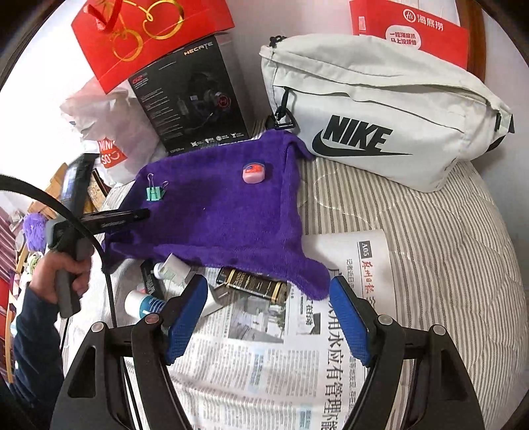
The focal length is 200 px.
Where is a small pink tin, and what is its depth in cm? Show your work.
Location: (254, 173)
Edge pixels: (242, 173), (265, 173)
Size in pixels = 265 - 242 = 23 px
Real size ≈ 3.5 cm
Depth = focal length · real size / size in pixels = 200 · 3.5 / 23 = 30.4 cm
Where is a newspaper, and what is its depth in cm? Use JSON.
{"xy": [264, 357], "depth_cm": 17.2}
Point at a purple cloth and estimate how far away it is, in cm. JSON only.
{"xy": [215, 212], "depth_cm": 29.2}
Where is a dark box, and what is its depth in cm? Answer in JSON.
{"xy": [253, 284], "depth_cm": 21.1}
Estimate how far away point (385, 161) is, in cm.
23.0
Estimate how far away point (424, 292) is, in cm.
16.5
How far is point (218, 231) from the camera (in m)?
0.27
